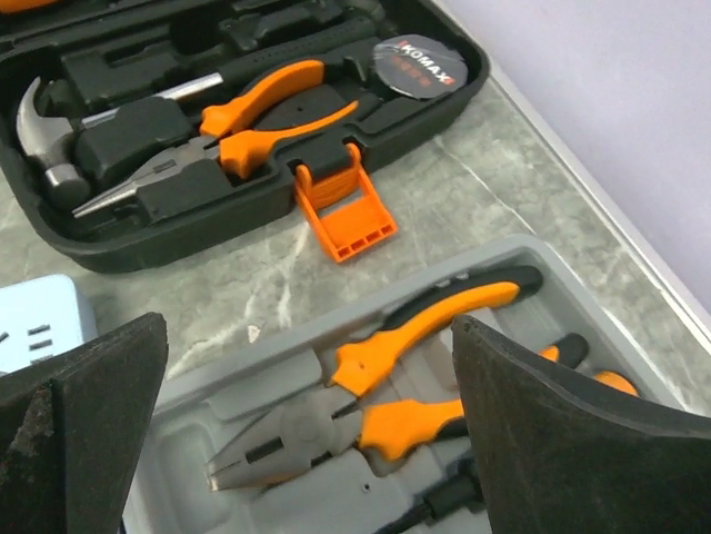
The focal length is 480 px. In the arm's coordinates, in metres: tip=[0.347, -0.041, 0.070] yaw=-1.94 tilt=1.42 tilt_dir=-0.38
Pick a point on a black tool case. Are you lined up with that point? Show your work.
Black tool case: pixel (112, 50)
Spot straight below the gripper: (307, 374)
Offset right in the image ≈ -0.111 m
Offset up in the image ≈ 0.176 m
Image right, in the arm's axes = (cos(yaw), sin(yaw)) = (cos(-1.94), sin(-1.94)) = (-0.361, -0.933)
Image up, in the arm's axes = (-sin(yaw), cos(yaw)) = (0.933, -0.361)
Move = offset right · image right + offset up · image up = -0.111 · (-0.361, -0.933) + 0.176 · (0.933, -0.361) = (0.204, 0.040) m
Target = tip + move = (0.347, -0.041) + (0.204, 0.040) = (0.551, -0.001) m
Length of the move = √(0.204² + 0.040²) = 0.208 m
Lined up (within 0.02 m)? 0.208 ≥ 0.02, so no
